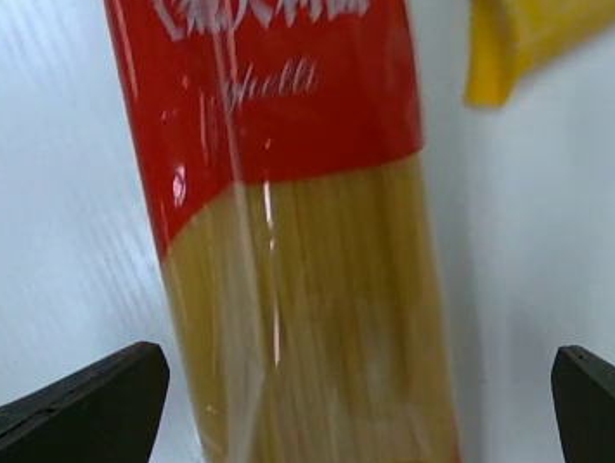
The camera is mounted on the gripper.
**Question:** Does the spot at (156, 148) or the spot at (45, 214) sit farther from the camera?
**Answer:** The spot at (45, 214)

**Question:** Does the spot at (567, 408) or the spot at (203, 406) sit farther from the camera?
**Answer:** The spot at (203, 406)

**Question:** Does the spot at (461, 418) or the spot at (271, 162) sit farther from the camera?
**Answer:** The spot at (461, 418)

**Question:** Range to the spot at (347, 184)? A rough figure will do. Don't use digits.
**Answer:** Fourteen centimetres

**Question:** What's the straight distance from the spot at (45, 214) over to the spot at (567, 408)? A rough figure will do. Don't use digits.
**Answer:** Fifteen centimetres

